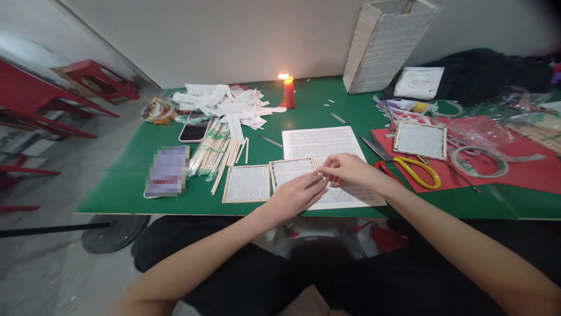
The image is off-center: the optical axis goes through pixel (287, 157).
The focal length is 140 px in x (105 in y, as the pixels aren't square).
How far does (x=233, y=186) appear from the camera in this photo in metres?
0.31

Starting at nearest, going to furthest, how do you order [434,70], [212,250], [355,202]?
[212,250] → [355,202] → [434,70]

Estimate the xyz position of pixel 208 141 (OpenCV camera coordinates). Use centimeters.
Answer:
(-21.0, -5.6, 36.6)

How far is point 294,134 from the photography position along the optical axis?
1.220ft

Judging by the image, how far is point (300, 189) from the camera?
23.2 centimetres

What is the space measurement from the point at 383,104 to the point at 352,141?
0.631 ft

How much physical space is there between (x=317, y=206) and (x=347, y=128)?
269mm

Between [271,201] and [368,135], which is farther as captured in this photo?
[368,135]

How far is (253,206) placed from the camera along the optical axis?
29.2 centimetres

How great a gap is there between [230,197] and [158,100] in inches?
19.21

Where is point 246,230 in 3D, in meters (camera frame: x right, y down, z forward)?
(-0.067, 0.156, 0.222)

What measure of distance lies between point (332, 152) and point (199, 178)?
32.7 cm

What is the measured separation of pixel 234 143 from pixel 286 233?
2.928 ft

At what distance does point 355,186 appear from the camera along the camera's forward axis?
0.938ft

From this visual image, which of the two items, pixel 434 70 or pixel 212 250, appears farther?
pixel 434 70

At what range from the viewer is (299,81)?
50.8 cm

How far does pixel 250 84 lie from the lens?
513 mm

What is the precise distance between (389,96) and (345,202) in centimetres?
42.6

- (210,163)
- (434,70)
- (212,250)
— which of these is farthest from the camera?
(434,70)

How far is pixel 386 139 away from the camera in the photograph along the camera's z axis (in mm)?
346

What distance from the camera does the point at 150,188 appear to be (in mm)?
296

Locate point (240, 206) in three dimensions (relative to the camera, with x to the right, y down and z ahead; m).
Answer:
(-0.102, 0.138, 0.293)
